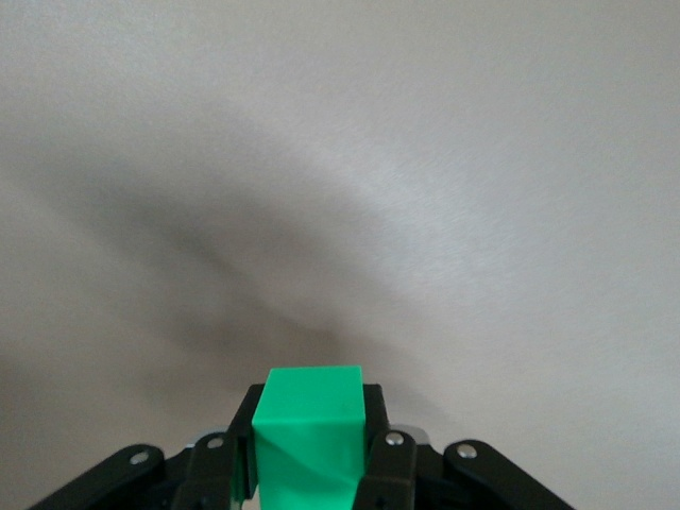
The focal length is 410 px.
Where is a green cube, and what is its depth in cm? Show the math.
Location: (309, 441)
Endpoints: (255, 440), (365, 437)
Size in pixels = √((365 - 255)² + (440 - 437)²) = 110 px
Actual size ≈ 3.4 cm
Depth = focal length × actual size / size in pixels = 410 × 3.4 / 110 = 12.7 cm
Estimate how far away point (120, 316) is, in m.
0.195
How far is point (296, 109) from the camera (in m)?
0.185
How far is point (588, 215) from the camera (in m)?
0.192
